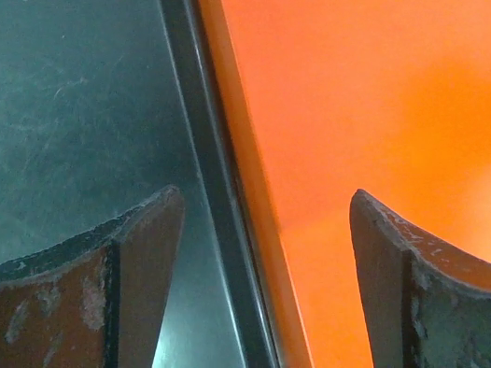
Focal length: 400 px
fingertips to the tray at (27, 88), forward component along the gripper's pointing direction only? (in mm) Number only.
78
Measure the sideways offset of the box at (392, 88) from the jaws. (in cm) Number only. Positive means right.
6.4
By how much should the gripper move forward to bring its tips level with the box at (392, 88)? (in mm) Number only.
78
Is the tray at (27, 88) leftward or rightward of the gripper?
left
